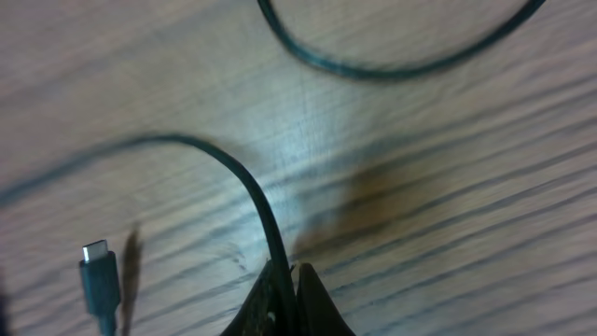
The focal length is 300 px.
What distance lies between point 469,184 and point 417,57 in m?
0.057

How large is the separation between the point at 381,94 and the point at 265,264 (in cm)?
8.8

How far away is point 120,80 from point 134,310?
0.106 m

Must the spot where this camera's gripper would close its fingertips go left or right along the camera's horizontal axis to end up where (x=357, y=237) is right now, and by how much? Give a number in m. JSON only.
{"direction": "right", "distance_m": 0.026}

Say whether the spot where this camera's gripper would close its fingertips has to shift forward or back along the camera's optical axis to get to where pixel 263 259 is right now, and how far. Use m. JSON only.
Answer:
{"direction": "forward", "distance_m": 0.037}

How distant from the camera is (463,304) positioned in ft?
0.400

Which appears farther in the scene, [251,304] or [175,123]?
[175,123]

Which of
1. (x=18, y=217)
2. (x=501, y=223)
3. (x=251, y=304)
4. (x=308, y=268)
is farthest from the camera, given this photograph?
(x=18, y=217)

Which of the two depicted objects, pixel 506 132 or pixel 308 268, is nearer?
pixel 308 268

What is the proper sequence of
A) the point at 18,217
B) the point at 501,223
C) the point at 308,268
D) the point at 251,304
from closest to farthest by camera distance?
1. the point at 251,304
2. the point at 308,268
3. the point at 501,223
4. the point at 18,217

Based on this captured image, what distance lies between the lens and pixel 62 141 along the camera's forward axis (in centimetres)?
14.4

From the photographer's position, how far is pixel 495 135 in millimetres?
122

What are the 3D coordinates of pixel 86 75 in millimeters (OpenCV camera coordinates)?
(-100, -44, 143)

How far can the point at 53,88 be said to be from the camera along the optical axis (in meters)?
0.145

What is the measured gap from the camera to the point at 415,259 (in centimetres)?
12.4

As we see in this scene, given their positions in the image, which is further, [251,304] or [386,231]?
[386,231]

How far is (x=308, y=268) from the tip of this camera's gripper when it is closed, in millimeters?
10

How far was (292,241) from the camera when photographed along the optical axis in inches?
5.12

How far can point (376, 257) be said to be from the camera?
0.414 ft

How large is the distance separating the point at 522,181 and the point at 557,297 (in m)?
0.047

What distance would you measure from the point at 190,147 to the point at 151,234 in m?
0.044

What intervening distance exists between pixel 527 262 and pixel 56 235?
20.8cm

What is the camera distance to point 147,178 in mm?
138

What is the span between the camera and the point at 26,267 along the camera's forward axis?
0.144 m

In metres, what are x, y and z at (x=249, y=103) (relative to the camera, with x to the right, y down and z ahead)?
(-0.020, -0.028, 0.134)

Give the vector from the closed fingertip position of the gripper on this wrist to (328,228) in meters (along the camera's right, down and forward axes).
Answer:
(0.014, -0.009, 0.034)

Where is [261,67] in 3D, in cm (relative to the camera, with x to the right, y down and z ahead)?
(-1.5, -4.4, 13.4)
